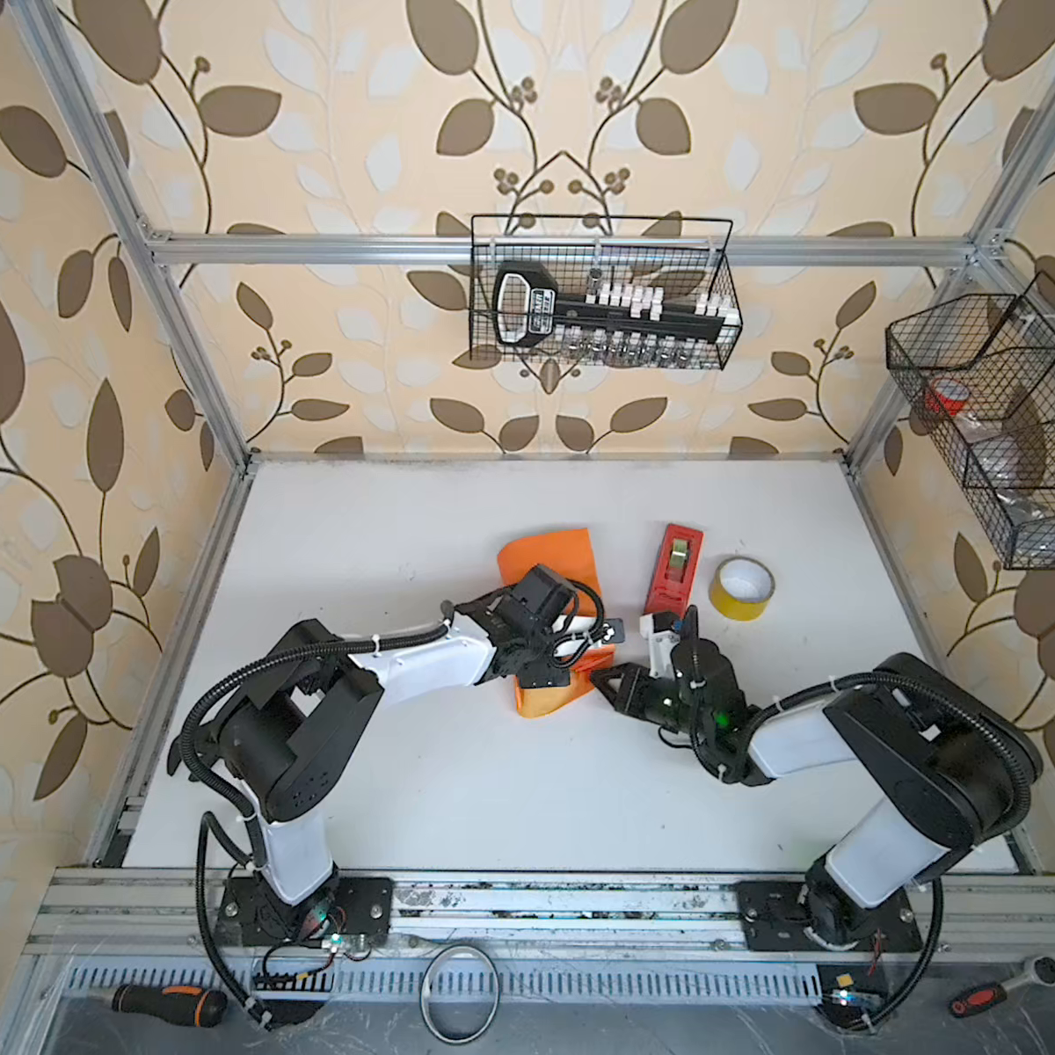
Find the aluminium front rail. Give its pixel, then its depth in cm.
(81, 913), 77.1 cm
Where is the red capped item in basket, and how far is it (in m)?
(941, 393), 0.883 m
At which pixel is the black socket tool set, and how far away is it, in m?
(611, 322), 0.857 m
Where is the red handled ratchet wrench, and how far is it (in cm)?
(1048, 971), 70.7 cm
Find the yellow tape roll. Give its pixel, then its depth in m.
(741, 587), 1.031 m
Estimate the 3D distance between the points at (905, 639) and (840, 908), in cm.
48.8
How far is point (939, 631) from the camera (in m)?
1.041
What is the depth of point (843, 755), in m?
0.560
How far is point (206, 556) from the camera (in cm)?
114.9
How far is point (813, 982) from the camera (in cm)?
71.6
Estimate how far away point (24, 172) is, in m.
0.736
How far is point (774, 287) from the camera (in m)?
0.986
